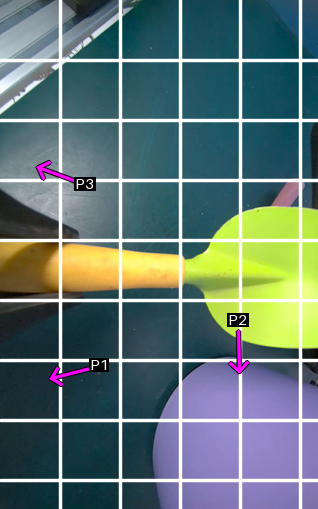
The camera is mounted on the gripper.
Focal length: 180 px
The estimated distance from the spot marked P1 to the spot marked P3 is 8.1 inches.
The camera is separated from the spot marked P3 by 7.2 inches.
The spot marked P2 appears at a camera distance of 7.7 inches.
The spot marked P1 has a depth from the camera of 6.6 inches.
